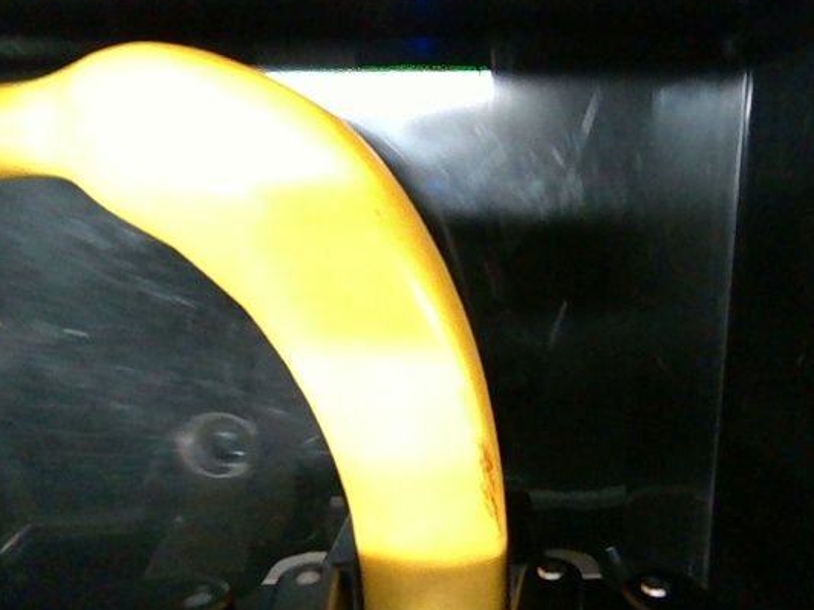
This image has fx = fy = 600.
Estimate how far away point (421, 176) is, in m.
0.158
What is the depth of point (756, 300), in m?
0.161
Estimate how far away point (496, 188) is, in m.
0.160
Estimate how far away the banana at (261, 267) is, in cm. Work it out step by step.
True size ~ 11.5 cm
Opposite edges: (93, 54), (505, 578)
Size in pixels = sqrt((505 - 93)**2 + (578 - 54)**2) = 667 px
Distance = focal length * true size / size in pixels = 600 * 11.5 / 667 = 10.3 cm
